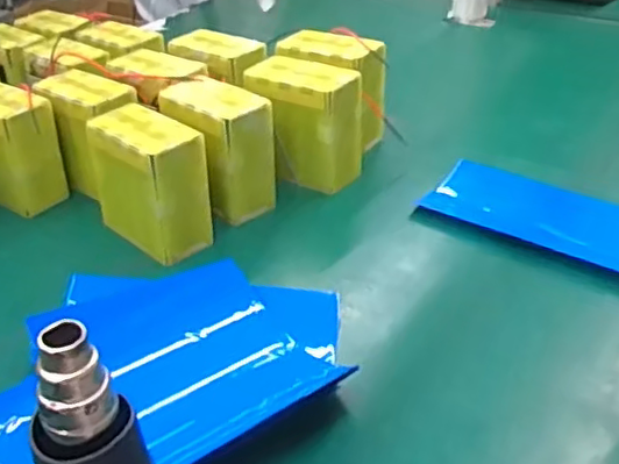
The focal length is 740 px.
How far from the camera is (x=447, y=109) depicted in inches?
45.29

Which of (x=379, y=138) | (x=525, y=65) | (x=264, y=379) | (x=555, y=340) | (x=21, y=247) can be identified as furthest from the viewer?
(x=525, y=65)

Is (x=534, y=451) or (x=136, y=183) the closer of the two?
(x=534, y=451)

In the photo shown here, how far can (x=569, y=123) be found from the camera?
1116 mm

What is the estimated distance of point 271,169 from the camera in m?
0.90

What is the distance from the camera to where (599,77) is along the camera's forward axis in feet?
4.12

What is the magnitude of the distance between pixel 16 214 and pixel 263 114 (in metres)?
0.36

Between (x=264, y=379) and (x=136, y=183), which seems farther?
(x=136, y=183)

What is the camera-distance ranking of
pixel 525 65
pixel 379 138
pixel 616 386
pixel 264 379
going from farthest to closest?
pixel 525 65 > pixel 379 138 > pixel 616 386 > pixel 264 379

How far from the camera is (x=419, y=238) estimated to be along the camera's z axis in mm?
888

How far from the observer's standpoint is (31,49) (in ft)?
3.44

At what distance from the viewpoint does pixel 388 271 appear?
2.750ft

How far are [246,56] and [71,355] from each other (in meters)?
0.76

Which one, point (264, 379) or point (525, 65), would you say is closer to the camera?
point (264, 379)

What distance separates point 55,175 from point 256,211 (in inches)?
10.53

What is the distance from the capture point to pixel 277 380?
59.5 cm

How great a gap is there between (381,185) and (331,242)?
13.5 centimetres

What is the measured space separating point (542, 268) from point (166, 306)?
40.5 centimetres

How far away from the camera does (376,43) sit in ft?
3.29

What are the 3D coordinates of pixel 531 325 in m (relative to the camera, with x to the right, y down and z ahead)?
(0.211, 0.089, 0.753)

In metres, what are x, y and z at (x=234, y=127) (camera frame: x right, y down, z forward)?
(-0.088, -0.121, 0.841)

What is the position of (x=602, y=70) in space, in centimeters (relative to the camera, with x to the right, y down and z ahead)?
(47.7, -26.9, 128.3)

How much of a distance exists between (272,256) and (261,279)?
50mm
